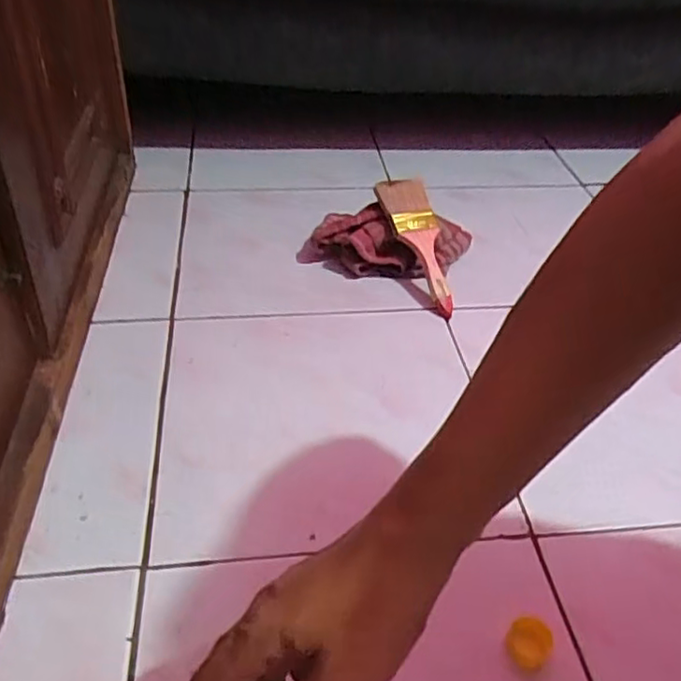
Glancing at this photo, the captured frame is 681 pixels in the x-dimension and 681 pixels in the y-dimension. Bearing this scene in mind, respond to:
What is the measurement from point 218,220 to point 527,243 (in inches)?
17.45

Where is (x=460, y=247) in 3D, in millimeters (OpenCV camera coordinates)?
(150, -116, 811)

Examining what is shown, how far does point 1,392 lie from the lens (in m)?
0.504

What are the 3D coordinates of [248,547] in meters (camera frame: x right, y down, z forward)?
(-0.070, 0.157, 0.493)

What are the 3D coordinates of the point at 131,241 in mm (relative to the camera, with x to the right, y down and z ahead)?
(-273, -129, 851)

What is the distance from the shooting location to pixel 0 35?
516mm

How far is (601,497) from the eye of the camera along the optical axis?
1.766ft

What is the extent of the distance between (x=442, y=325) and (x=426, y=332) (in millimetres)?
23

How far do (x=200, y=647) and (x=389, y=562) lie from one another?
0.225 meters

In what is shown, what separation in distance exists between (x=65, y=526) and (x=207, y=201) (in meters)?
0.554

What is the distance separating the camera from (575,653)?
0.439 meters

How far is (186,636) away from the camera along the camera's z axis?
446 millimetres

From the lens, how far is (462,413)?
32.6 centimetres

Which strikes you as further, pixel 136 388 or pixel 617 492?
pixel 136 388

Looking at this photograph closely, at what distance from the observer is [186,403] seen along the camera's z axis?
0.604 metres

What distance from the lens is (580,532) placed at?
20.57 inches

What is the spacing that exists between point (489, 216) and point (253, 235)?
0.343 meters

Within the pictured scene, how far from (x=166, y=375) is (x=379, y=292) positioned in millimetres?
269

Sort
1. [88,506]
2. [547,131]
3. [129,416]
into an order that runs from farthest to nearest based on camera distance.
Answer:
[547,131], [129,416], [88,506]

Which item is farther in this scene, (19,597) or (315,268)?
(315,268)

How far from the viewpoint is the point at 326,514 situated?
1.692 ft

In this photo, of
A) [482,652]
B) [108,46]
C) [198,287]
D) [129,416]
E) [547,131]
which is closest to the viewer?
[482,652]

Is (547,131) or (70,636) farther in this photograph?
(547,131)
